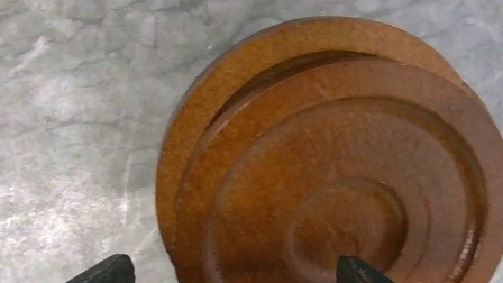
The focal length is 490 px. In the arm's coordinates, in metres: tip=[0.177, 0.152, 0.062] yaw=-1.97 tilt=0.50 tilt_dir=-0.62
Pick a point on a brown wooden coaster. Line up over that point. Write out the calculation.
Brown wooden coaster: at (340, 157)
Spot straight below the gripper: (233, 264)
Gap right in the picture ~ 0.032 m
Gap up in the picture ~ 0.033 m
Picture right, in the arm's axes = (cos(yaw), sin(yaw)) = (cos(-1.97), sin(-1.97)) = (-0.389, -0.921)
Picture up, in the arm's axes = (-sin(yaw), cos(yaw)) = (0.921, -0.389)
Move = gap right * picture right + gap up * picture up = 0.032 * (-0.389, -0.921) + 0.033 * (0.921, -0.389) = (0.018, -0.042) m
New position = tip + move = (0.177, 0.152) + (0.018, -0.042) = (0.195, 0.110) m
Length of the move = sqrt(0.018**2 + (-0.042)**2) = 0.046 m
Lined up before the move (within 0.02 m)? 0.046 >= 0.02, so no
